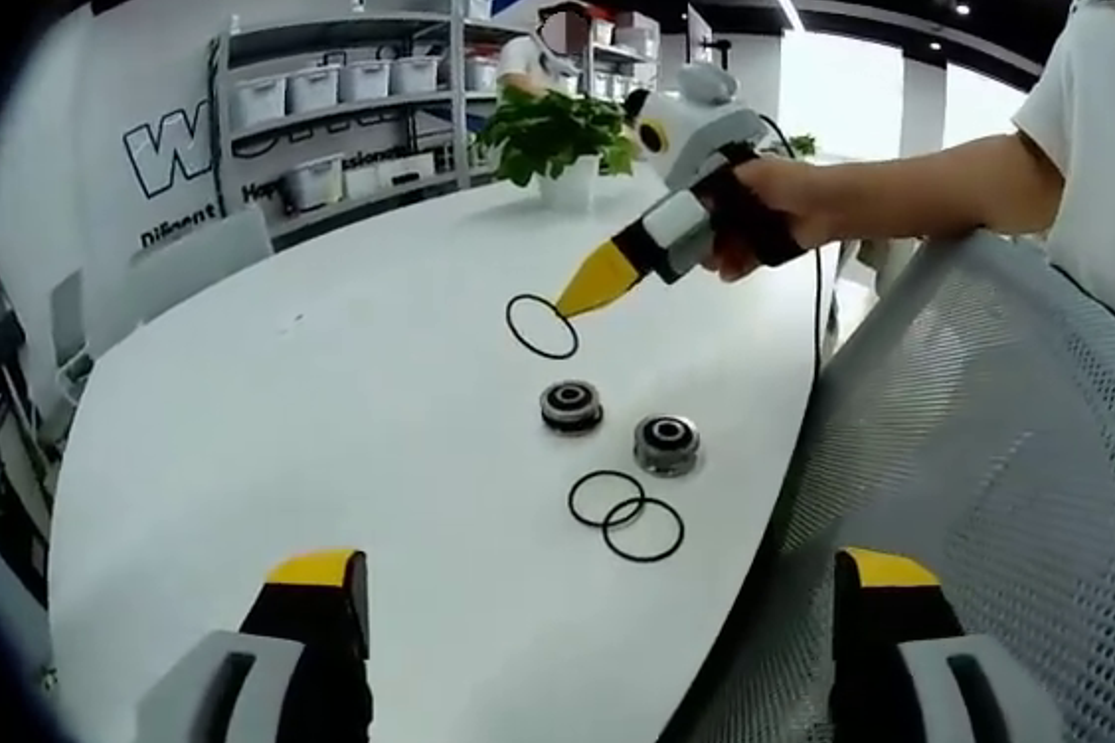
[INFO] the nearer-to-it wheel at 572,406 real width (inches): 1.6
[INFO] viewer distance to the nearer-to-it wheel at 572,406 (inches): 11.1
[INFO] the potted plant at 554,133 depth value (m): 0.778
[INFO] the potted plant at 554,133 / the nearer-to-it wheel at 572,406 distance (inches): 28.8
